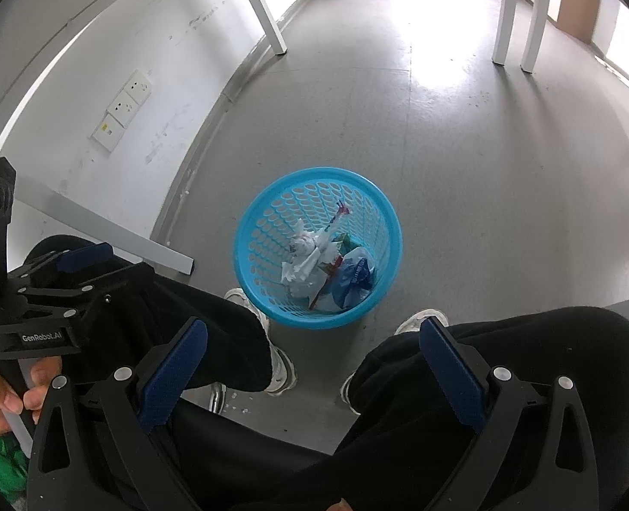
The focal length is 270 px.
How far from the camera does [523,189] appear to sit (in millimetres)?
570

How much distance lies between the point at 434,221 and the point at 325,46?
99.7cm

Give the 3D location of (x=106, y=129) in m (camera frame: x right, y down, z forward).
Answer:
(-0.569, -0.341, 0.492)

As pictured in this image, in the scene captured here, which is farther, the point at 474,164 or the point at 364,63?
the point at 364,63

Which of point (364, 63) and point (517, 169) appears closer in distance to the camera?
point (517, 169)

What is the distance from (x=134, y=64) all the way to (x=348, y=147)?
72.5 cm

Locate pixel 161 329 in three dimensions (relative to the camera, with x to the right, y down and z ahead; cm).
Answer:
(-18.2, 9.0, 27.1)

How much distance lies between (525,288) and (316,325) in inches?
21.40

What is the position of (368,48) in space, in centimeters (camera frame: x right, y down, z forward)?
(24.3, -91.3, 88.8)

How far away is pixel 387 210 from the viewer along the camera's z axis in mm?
392

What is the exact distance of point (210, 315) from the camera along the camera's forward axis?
41.4 centimetres

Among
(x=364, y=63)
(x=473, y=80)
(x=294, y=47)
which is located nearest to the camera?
(x=473, y=80)

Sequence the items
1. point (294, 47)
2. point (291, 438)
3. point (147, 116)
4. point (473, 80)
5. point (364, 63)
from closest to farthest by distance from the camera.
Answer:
point (291, 438)
point (147, 116)
point (473, 80)
point (364, 63)
point (294, 47)

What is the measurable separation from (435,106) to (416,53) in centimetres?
37.9

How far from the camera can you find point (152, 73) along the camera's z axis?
56.2 cm

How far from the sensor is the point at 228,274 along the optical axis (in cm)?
71.7

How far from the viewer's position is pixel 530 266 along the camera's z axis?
0.514 meters

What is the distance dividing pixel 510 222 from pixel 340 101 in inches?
26.66

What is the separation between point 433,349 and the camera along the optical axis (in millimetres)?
95

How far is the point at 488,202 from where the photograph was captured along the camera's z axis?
23.28 inches

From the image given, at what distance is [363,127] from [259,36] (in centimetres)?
86.6

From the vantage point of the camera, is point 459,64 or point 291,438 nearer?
point 291,438

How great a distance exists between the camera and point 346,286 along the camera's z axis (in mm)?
516
